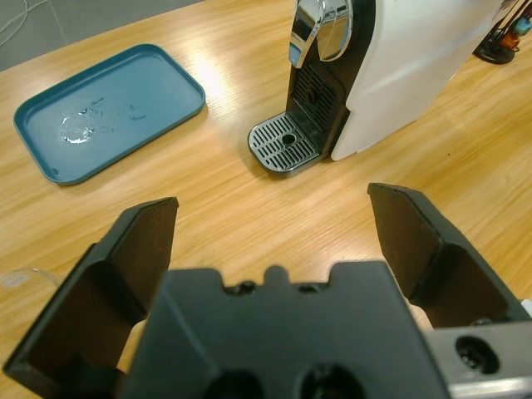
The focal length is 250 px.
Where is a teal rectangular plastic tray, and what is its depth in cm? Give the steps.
Pixel: (86, 122)
Edges: (31, 154), (179, 67)
Size in the image = √((179 - 31)² + (154 - 67)²) = 172 px
True size ≈ 24.0 cm
Distance = focal length × true size / size in the image = 250 × 24.0 / 172 = 34.9 cm
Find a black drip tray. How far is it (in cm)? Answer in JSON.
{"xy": [278, 143], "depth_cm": 32.8}
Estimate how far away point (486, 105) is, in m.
0.41
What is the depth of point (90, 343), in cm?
6.6
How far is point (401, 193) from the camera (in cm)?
9.4
